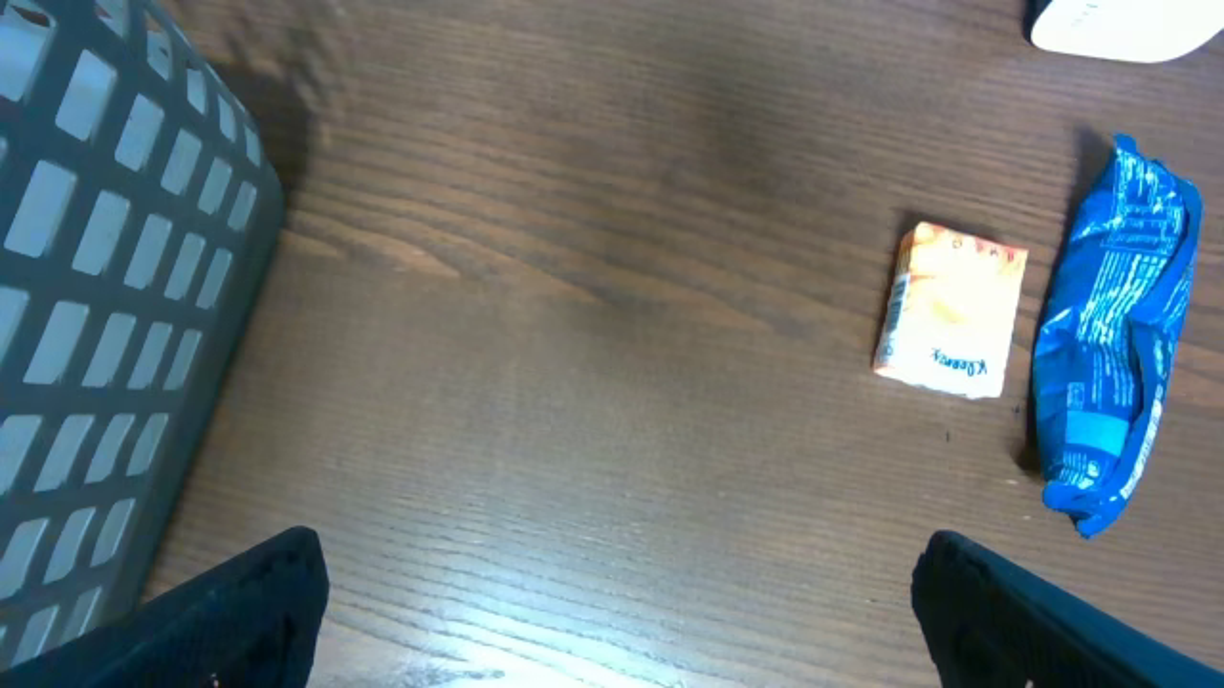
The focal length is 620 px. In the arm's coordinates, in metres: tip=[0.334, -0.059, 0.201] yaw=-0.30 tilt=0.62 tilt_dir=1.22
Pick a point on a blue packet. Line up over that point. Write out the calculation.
Blue packet: pixel (1123, 278)
Where the gripper would land: (600, 487)
Offset right in the image ≈ 0.254 m
Offset up in the image ≈ 0.102 m
Image right, in the arm's axes = (cos(yaw), sin(yaw)) = (cos(-0.30), sin(-0.30)) = (0.955, -0.296)
Image up, in the arm's axes = (-sin(yaw), cos(yaw)) = (0.296, 0.955)
Move = offset right * image right + offset up * image up = 0.254 * (0.955, -0.296) + 0.102 * (0.296, 0.955) = (0.273, 0.022) m
Goal = tip + move = (0.334, -0.059) + (0.273, 0.022) = (0.607, -0.037) m
Length of the move = sqrt(0.273^2 + 0.022^2) = 0.274 m
Lined up before moving (within 0.02 m)? 0.274 >= 0.02, so no
